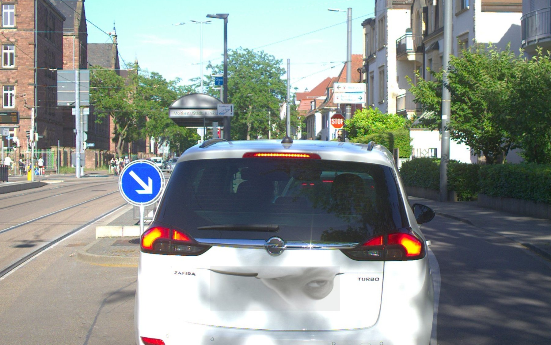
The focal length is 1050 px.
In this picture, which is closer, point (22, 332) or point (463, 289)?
point (22, 332)

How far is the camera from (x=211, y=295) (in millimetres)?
5879

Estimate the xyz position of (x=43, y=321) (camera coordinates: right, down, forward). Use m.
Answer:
(-2.17, 1.38, 9.81)

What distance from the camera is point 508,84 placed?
30.5 m

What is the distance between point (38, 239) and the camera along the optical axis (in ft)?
63.3

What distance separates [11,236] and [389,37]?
52806 millimetres

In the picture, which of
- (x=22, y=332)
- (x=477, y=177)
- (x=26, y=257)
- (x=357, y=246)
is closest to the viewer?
(x=357, y=246)

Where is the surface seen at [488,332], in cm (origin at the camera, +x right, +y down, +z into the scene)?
(197, 146, 968)

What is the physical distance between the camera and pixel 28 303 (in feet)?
35.9

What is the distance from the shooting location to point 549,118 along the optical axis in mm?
28482

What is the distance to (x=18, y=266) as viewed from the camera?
14753 mm

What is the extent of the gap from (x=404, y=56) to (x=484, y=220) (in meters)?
42.6

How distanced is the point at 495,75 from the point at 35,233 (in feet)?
51.9

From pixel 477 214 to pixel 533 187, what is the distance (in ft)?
6.08

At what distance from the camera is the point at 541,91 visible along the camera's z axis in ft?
94.2

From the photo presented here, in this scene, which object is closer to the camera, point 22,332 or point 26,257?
point 22,332

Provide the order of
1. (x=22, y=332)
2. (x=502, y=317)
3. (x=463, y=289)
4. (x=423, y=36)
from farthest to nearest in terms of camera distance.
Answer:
1. (x=423, y=36)
2. (x=463, y=289)
3. (x=502, y=317)
4. (x=22, y=332)

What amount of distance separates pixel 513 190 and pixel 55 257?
15.9 metres

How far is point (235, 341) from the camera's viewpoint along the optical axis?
5.78m

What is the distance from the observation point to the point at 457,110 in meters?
34.6

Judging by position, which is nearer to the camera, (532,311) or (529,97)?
(532,311)

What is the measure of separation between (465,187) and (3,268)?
22.2 metres

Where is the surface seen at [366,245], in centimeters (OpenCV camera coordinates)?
(49, 39, 571)
